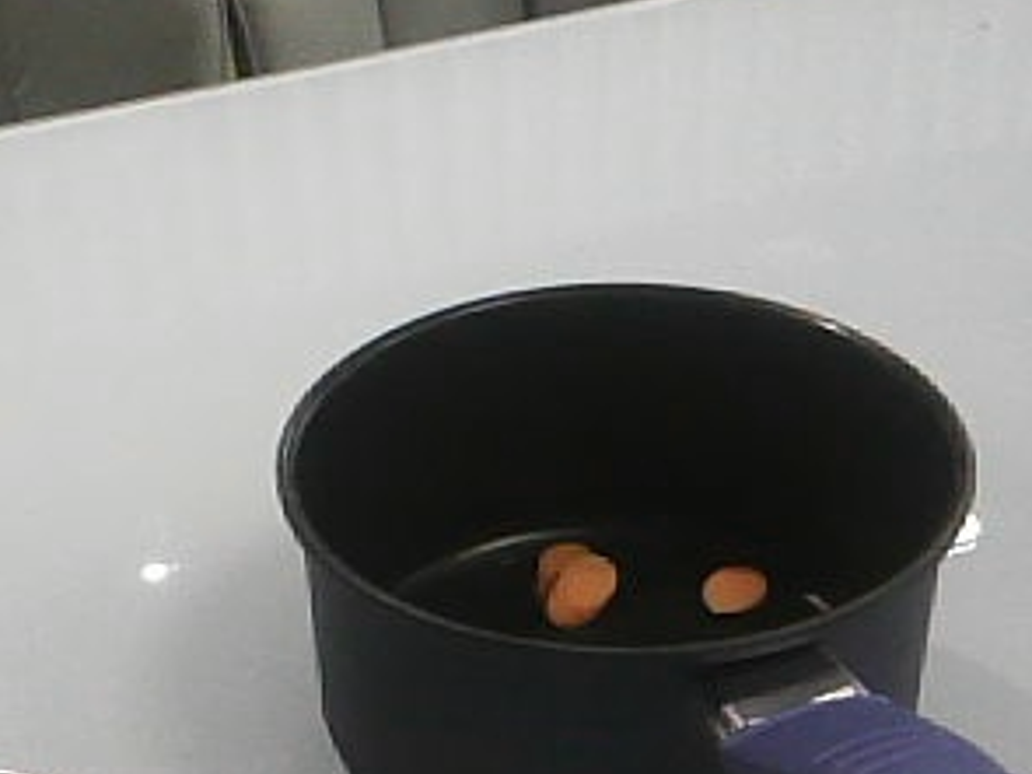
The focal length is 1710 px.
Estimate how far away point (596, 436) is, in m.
0.514
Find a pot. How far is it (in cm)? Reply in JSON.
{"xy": [669, 744], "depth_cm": 37.4}
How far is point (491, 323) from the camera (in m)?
0.495
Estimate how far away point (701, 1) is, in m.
0.951
